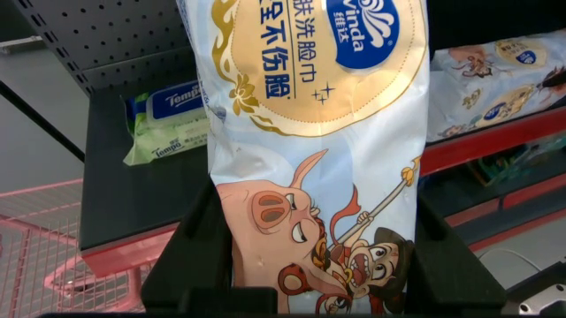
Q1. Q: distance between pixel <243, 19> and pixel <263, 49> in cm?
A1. 1.0 centimeters

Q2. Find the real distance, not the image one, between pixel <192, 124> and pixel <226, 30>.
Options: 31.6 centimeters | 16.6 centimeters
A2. 31.6 centimeters

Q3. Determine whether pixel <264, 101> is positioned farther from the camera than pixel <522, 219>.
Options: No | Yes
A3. No

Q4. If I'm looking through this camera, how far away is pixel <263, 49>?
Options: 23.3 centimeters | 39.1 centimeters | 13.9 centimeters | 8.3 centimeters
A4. 8.3 centimeters

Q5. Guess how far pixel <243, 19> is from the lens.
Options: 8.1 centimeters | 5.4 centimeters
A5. 8.1 centimeters

